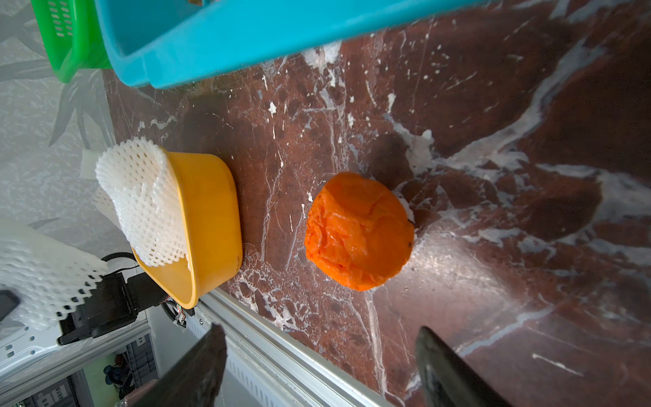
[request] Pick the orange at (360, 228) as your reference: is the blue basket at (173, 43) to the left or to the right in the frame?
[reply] left
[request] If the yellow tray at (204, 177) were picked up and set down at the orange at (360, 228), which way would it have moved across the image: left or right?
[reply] right
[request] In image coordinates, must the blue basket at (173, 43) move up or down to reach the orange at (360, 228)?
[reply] down
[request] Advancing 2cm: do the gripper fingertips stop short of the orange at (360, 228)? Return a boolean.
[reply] true
